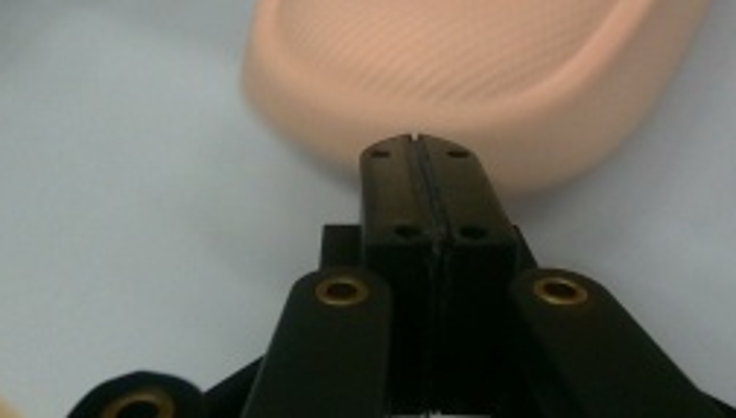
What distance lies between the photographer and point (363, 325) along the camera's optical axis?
0.220ft

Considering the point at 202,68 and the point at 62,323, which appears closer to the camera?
the point at 62,323

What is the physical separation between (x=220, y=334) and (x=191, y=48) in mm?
97

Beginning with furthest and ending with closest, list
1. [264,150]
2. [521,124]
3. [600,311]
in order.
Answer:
1. [264,150]
2. [521,124]
3. [600,311]

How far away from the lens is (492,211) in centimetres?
8.2

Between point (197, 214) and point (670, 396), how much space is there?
0.13 meters

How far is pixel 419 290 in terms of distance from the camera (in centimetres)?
7.7

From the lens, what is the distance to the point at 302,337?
0.07m

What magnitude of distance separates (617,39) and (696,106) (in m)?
0.07

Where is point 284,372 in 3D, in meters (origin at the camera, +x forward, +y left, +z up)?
(0.060, 0.008, -0.015)

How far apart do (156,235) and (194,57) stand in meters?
0.06

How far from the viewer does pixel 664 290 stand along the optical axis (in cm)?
13.4

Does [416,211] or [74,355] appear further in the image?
[74,355]

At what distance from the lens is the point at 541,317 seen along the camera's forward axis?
0.226 feet

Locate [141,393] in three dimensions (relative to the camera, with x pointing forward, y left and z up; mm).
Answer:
(60, 21, -17)

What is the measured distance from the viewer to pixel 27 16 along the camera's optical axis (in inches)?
8.72

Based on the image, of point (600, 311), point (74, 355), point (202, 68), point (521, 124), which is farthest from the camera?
point (202, 68)

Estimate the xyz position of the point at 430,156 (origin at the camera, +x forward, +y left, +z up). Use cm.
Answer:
(9.7, -0.9, 0.8)

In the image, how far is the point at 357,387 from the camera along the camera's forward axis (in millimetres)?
59

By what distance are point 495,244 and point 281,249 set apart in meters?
0.09

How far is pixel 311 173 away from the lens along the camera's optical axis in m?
0.17

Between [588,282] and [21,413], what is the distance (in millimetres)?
131

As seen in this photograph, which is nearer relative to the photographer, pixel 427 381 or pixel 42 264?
pixel 427 381
